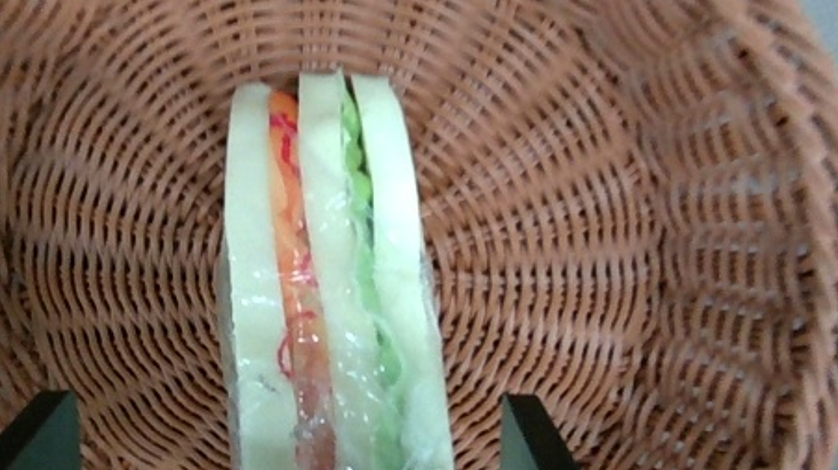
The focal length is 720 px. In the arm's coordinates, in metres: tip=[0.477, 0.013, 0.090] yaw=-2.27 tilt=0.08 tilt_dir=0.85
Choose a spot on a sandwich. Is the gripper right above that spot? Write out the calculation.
Sandwich: pixel (329, 322)
Spot straight below the gripper: (306, 365)
Error right in the image ≈ 0.006 m
Error up in the image ≈ 0.010 m
Image right, in the arm's axes = (cos(yaw), sin(yaw)) = (cos(-2.27), sin(-2.27)) = (-0.644, -0.765)
Image up, in the arm's axes = (-sin(yaw), cos(yaw)) = (0.765, -0.644)
Move = error right * image right + error up * image up = 0.006 * (-0.644, -0.765) + 0.010 * (0.765, -0.644) = (0.004, -0.011) m
New position = tip + move = (0.477, 0.013) + (0.004, -0.011) = (0.481, 0.002) m
Length of the move = sqrt(0.004^2 + (-0.011)^2) = 0.012 m
Lined up (within 0.02 m)? 0.012 < 0.02, so yes
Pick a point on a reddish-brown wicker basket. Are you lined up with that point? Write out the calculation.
Reddish-brown wicker basket: pixel (643, 177)
Spot straight below the gripper: (306, 365)
Error right in the image ≈ 0.101 m
Error up in the image ≈ 0.039 m
Image right, in the arm's axes = (cos(yaw), sin(yaw)) = (cos(-2.27), sin(-2.27)) = (-0.644, -0.765)
Image up, in the arm's axes = (-sin(yaw), cos(yaw)) = (0.765, -0.644)
Move = error right * image right + error up * image up = 0.101 * (-0.644, -0.765) + 0.039 * (0.765, -0.644) = (-0.035, -0.102) m
New position = tip + move = (0.477, 0.013) + (-0.035, -0.102) = (0.442, -0.089) m
Length of the move = sqrt((-0.035)^2 + (-0.102)^2) = 0.108 m
Lined up (within 0.02 m)? 0.108 >= 0.02, so no
